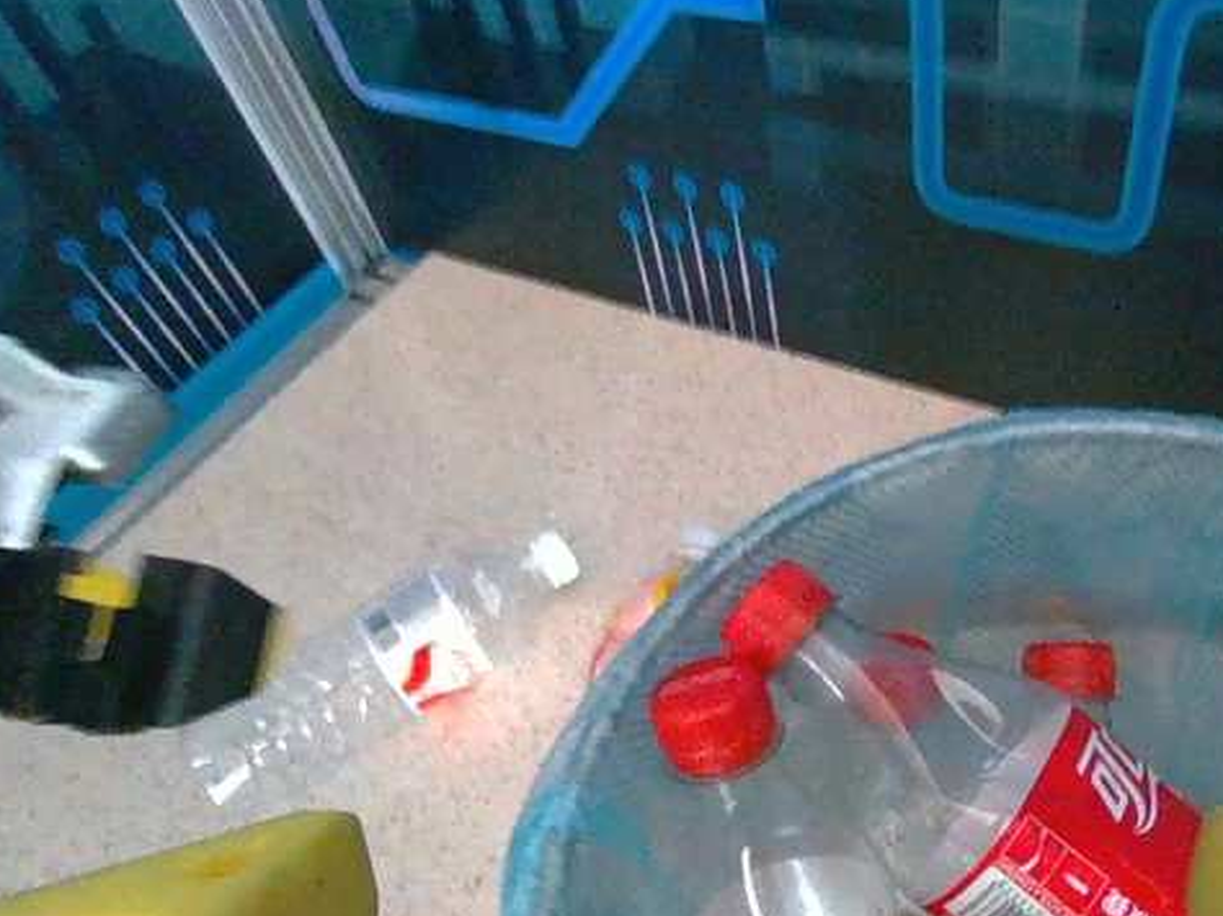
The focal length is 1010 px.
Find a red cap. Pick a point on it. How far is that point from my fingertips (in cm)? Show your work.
Where the fingertips would meet: pixel (780, 860), depth ≈ 9.3 cm
Red cap: pixel (713, 713), depth ≈ 24.2 cm
Ahead = object depth - fingertip depth = 24.2 - 9.3 = 14.9 cm
Right of the fingertips ≈ -1.4 cm
Down from the fingertips ≈ 2.0 cm
Total distance = √(ahead² + right² + down²) = √(14.9² + (-1.4)² + 2.0²) = 15.1 cm
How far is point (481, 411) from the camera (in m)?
0.737
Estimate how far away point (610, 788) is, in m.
0.242
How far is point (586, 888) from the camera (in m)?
0.227
